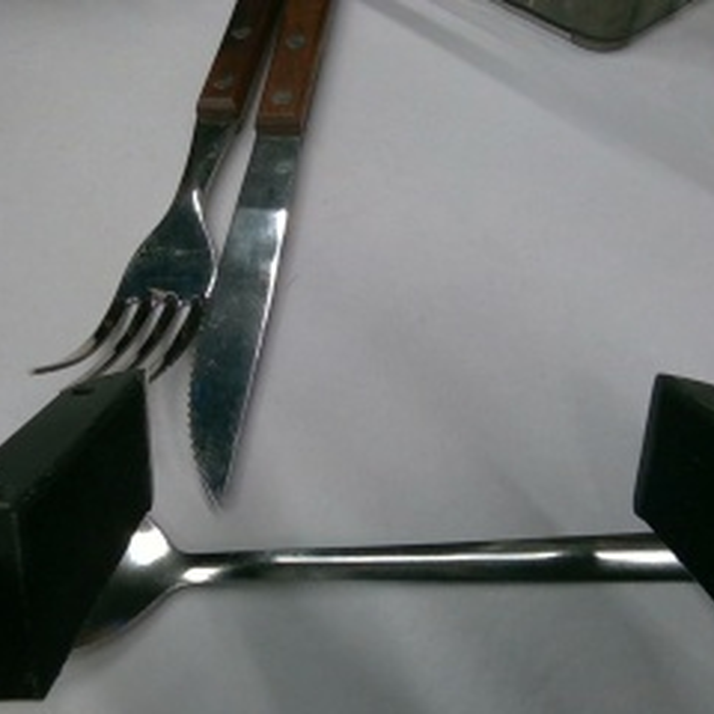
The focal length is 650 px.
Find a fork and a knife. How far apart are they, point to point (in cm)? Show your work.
Fork: at (147, 322), depth ≈ 14.9 cm
Knife: at (230, 331), depth ≈ 14.4 cm
Offset in the image plane ≈ 2.0 cm
Depth offset = 14.9 - 14.4 = 0.5 cm
Distance = √(offset in the image plane² + depth offset²) = √(2.0² + 0.5²) = 2.1 cm
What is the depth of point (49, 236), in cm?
17.2
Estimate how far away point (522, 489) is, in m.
0.122
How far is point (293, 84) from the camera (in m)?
0.185
